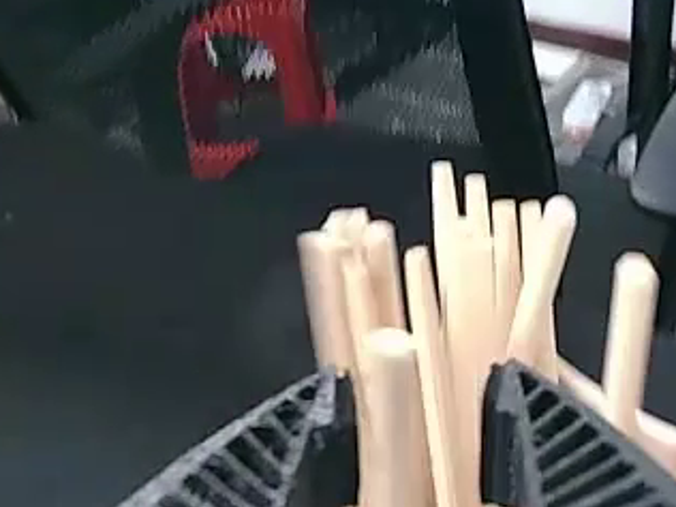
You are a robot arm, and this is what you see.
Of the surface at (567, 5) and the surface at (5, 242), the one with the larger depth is the surface at (567, 5).
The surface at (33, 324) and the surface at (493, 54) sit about 25.1 centimeters from each other.
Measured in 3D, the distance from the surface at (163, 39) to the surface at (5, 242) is 13.6 centimeters.
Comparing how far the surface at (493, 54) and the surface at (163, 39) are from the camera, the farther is the surface at (163, 39).
